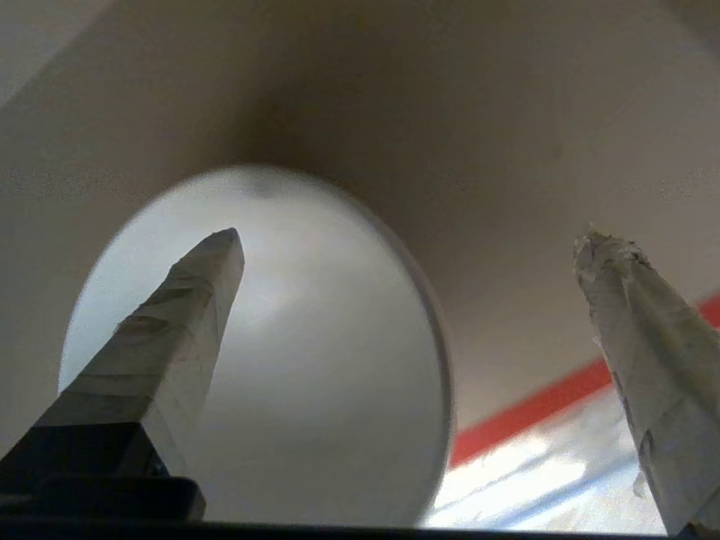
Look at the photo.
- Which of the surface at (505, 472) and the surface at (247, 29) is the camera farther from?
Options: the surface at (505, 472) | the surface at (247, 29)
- the surface at (505, 472)
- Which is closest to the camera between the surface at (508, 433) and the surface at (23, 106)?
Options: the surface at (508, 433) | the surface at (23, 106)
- the surface at (23, 106)
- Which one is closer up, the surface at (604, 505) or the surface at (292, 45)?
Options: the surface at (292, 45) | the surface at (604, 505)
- the surface at (292, 45)
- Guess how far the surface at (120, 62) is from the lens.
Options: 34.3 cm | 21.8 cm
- 21.8 cm
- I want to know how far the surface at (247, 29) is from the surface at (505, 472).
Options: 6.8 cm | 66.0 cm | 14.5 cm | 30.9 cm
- 30.9 cm
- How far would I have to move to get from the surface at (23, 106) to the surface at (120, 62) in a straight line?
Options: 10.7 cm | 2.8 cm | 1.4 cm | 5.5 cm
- 5.5 cm
